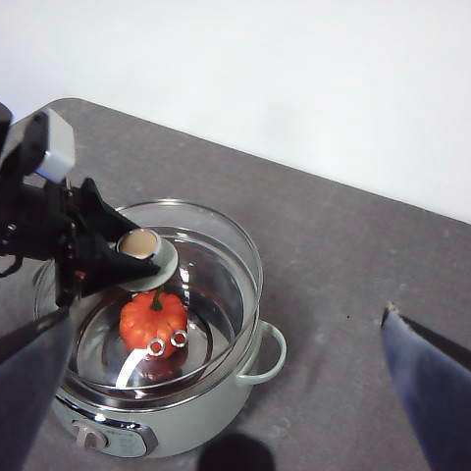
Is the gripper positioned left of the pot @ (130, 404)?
no
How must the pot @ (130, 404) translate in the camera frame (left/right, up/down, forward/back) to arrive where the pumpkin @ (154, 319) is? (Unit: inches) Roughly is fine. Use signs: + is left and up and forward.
(0, 2, 3)
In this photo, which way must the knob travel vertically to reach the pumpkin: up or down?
up
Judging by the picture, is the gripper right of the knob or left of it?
right
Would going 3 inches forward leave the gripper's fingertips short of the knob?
yes
